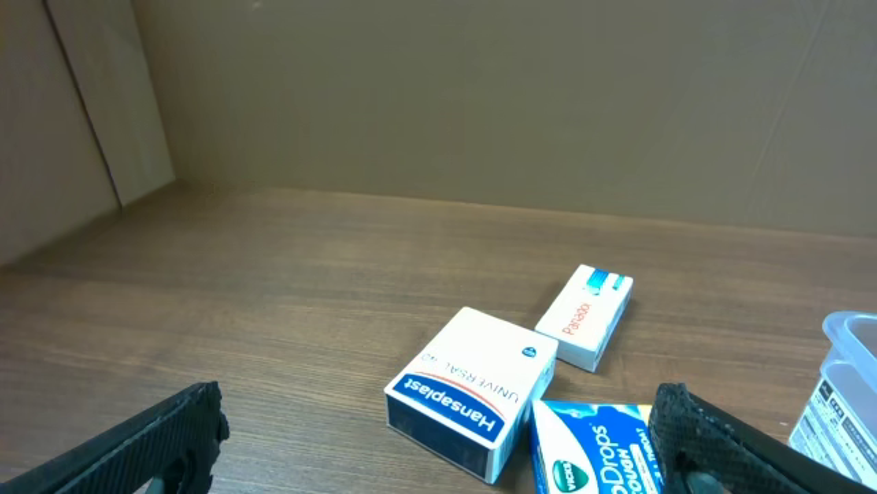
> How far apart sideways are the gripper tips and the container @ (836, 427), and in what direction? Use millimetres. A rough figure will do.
207 millimetres to the right
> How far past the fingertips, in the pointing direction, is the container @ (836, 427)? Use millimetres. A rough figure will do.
95 millimetres
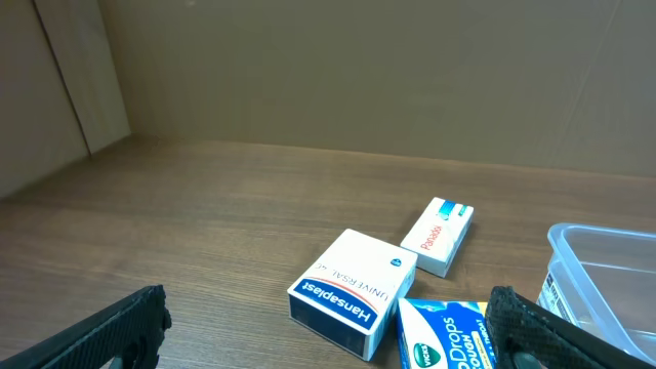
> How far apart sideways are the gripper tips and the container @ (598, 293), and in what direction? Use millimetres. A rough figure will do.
158 millimetres to the right
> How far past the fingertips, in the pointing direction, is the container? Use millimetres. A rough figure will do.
75 millimetres
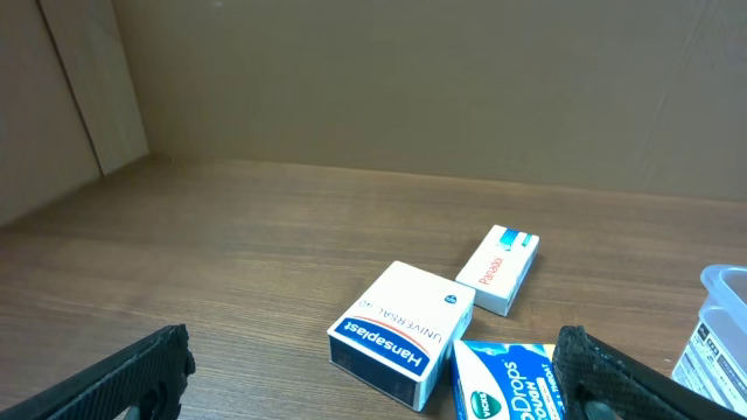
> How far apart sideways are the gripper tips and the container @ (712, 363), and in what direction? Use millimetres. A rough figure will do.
204 millimetres to the right
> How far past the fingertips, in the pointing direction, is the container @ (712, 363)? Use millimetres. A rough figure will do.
93 millimetres
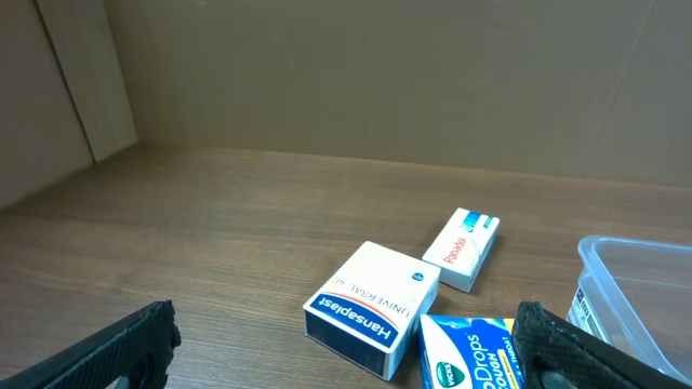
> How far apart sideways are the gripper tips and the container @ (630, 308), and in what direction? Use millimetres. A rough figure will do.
157 millimetres to the right
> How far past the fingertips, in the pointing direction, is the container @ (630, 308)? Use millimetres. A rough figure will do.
75 millimetres
